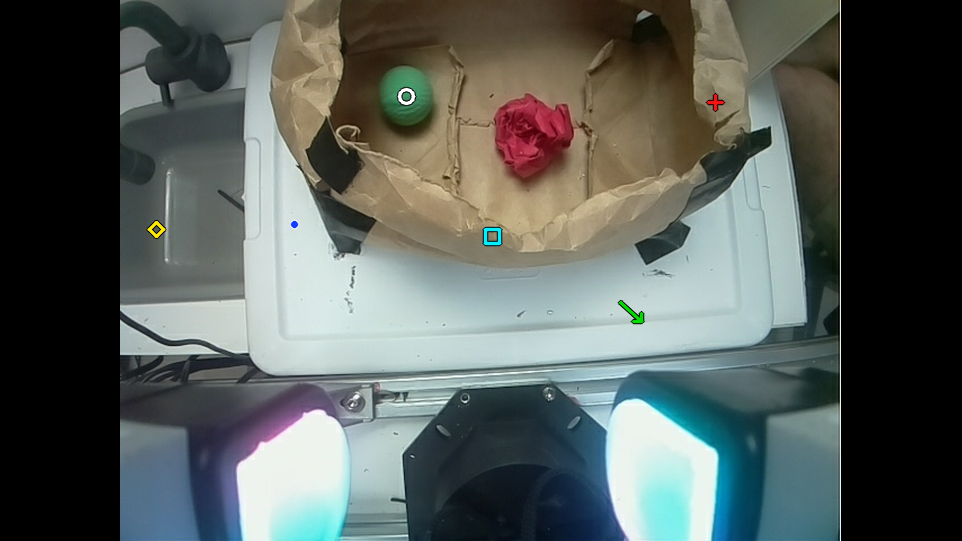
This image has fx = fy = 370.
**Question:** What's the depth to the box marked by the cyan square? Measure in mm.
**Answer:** 161 mm

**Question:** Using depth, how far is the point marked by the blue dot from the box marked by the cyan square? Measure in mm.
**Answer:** 209 mm

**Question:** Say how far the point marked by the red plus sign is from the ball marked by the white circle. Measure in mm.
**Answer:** 207 mm

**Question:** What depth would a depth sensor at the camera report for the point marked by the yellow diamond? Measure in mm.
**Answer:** 316 mm

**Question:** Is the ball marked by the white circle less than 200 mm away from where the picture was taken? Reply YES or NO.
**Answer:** NO

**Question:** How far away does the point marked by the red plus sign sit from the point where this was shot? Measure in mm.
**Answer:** 194 mm

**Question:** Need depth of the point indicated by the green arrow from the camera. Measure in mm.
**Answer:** 294 mm

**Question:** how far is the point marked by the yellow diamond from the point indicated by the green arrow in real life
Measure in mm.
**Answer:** 428 mm

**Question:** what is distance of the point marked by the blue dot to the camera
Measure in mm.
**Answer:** 303 mm

